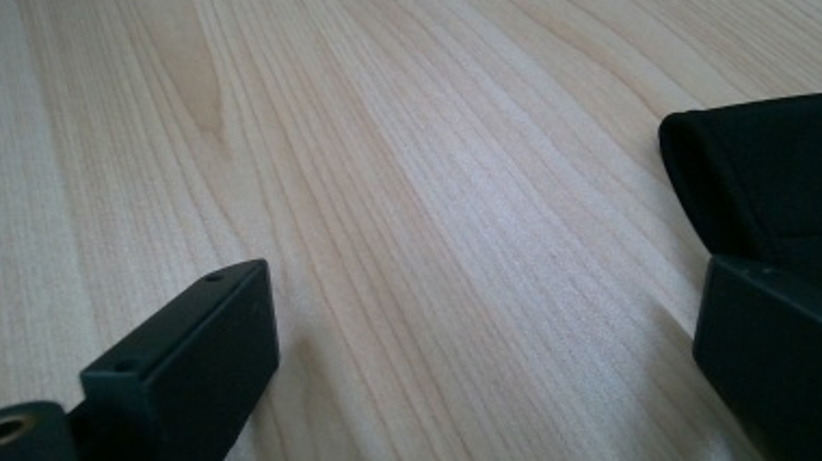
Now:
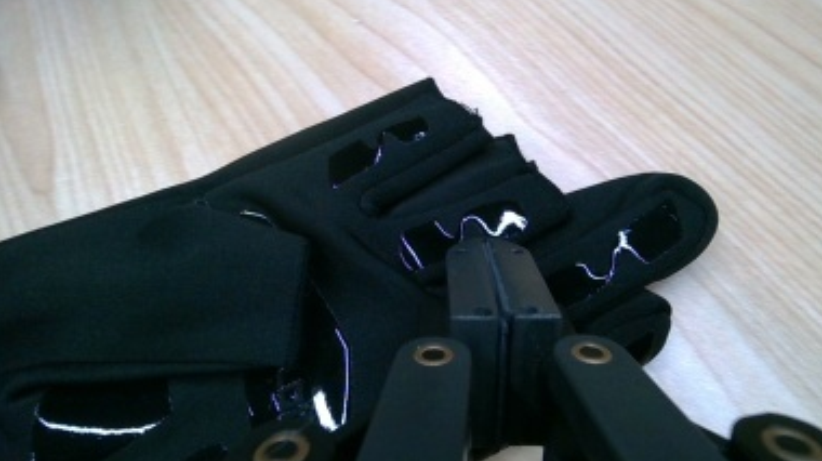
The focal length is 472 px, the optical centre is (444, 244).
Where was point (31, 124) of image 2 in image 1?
[192, 61]
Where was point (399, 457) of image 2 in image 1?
on the gripper
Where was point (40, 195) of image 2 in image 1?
[208, 133]
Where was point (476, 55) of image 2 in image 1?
[669, 22]
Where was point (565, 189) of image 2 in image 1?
hidden
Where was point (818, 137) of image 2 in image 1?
out of view
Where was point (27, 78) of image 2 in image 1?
[184, 17]
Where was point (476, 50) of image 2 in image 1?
[668, 18]
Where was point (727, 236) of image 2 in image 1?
out of view
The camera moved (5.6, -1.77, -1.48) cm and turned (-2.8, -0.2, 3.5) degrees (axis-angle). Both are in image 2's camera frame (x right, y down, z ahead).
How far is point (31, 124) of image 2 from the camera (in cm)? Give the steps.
Match in image 1: (192, 61)
Lens distortion: small
Without the rotation = (192, 61) rotated by (2.8, 0.2, -3.5) degrees = (178, 50)
Shift in x = 178 - 31 = 147 px
Pixels from centre = 178 - 444 = -266 px
Depth = (focal length * move right - pixels from centre * move ahead) / shift = (472 * 5.6 - (-266) * (-1.48)) / 147 = (2643.2 - 393.68) / 147 = 2249.52 / 147 = 15.3 cm
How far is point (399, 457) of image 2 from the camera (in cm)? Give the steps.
Match in image 1: it moves with the camera, so can't triangulate
Depth ≈ 5.0 cm
